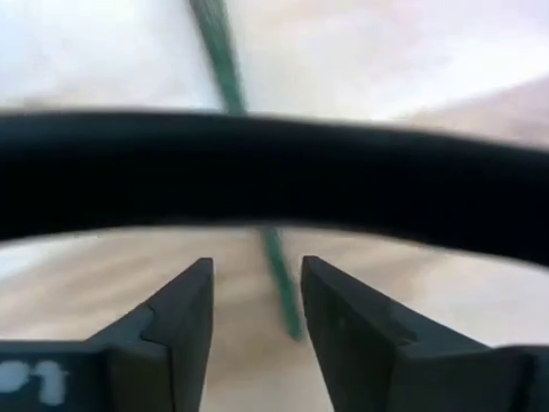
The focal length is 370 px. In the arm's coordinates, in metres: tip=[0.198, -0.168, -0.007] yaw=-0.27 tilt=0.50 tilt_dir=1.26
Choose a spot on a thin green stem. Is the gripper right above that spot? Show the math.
Thin green stem: at (286, 288)
Spot straight below the gripper: (258, 273)
Gap right in the image ≈ 0.010 m
Gap up in the image ≈ -0.006 m
Image right, in the arm's axes = (cos(yaw), sin(yaw)) = (cos(-0.27), sin(-0.27)) = (0.964, -0.267)
Image up, in the arm's axes = (-sin(yaw), cos(yaw)) = (0.267, 0.964)
Move = gap right × image right + gap up × image up = 0.010 × (0.964, -0.267) + (-0.006) × (0.267, 0.964) = (0.008, -0.008) m
Goal = tip + move = (0.198, -0.168) + (0.008, -0.008) = (0.206, -0.176) m
Length of the move = √(0.008² + (-0.008)²) = 0.011 m
Lined up (within 0.02 m)? 0.011 < 0.02, so yes
